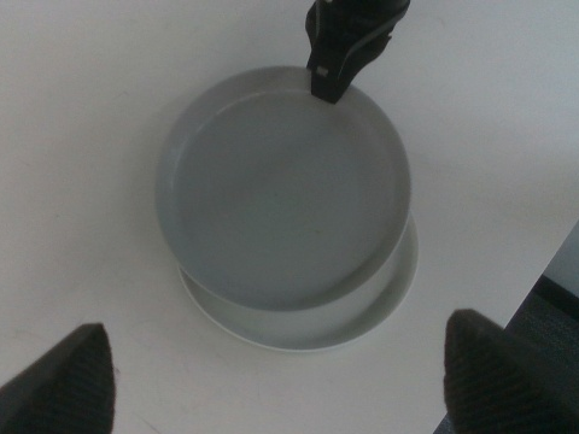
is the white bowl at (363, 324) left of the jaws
no
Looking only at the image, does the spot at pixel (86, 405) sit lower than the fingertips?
yes
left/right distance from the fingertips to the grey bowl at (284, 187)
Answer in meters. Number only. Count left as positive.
-0.011
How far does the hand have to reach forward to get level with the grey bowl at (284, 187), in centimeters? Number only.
29.9
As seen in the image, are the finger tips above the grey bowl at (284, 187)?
no
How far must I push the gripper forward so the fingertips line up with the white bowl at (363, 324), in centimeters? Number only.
23.2
